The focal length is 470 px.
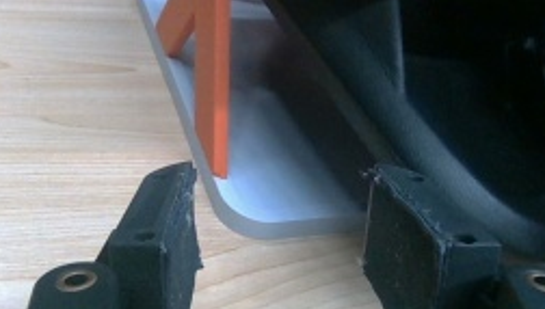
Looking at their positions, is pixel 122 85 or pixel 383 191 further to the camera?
pixel 122 85

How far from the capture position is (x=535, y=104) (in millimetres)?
212

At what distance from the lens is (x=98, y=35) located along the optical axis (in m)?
0.317

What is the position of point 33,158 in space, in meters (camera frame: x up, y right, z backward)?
(-0.002, -0.113, -0.215)

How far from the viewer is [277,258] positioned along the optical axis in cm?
21.3

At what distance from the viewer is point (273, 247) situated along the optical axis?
218mm

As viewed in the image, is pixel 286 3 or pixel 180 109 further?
pixel 180 109

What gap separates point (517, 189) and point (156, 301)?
14.5cm

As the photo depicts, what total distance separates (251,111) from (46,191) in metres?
0.127

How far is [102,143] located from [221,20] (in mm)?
87

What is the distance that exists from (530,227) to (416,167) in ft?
0.137

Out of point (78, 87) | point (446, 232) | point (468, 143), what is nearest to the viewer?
point (446, 232)

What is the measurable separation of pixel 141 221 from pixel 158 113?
0.201 meters

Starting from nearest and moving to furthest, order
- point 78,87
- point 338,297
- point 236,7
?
point 338,297 < point 78,87 < point 236,7

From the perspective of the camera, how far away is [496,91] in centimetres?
21.8

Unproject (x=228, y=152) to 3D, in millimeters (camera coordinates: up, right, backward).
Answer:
(1, -22, -228)

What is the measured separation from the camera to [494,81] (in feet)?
0.727

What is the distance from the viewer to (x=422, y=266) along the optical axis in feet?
0.263

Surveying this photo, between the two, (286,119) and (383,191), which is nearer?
(383,191)

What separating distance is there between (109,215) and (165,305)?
0.466 ft

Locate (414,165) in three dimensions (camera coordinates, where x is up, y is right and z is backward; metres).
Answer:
(-0.004, 0.049, -0.168)

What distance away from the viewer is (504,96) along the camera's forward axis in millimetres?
217

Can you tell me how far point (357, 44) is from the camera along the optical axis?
7.04 inches
